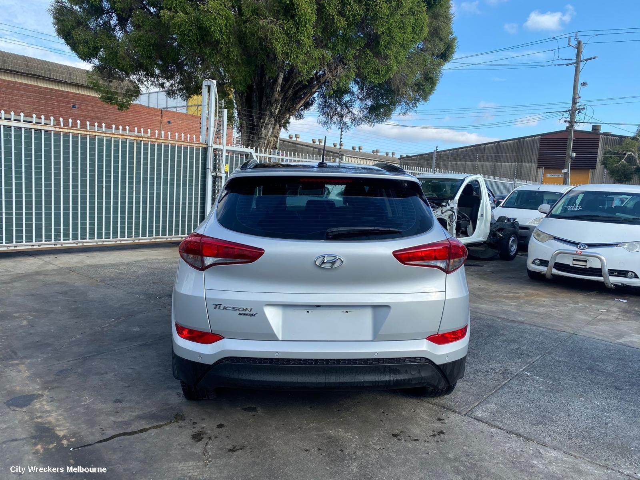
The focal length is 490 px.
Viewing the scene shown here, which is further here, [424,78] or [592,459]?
[424,78]

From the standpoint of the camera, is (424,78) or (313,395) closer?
(313,395)

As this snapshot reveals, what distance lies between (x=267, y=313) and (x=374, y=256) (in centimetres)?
69

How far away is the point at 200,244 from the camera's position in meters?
2.83

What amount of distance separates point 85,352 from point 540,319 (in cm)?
485

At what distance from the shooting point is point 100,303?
5.74 m

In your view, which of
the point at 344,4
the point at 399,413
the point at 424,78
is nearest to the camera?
the point at 399,413

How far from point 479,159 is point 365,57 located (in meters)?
31.2

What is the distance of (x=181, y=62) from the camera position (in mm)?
14719

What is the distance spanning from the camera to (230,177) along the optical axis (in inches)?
127

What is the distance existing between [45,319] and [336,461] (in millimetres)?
3779

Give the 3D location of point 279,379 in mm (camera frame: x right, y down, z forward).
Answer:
(-228, 787, 2752)

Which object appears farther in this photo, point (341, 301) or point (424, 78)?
point (424, 78)

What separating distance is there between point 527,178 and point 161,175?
3873cm

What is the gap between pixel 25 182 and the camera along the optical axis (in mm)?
7730

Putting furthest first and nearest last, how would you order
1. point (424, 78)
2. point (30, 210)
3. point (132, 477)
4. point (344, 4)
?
1. point (424, 78)
2. point (344, 4)
3. point (30, 210)
4. point (132, 477)

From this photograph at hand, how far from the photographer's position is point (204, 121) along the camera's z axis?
10156mm

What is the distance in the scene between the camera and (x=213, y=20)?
11.7 metres

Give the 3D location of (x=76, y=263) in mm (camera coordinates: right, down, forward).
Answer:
(-4009, 378, 7996)

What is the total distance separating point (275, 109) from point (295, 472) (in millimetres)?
15354

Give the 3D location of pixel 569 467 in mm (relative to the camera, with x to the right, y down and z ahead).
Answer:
(1399, 1275, 2723)

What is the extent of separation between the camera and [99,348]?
435cm

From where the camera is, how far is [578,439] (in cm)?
303
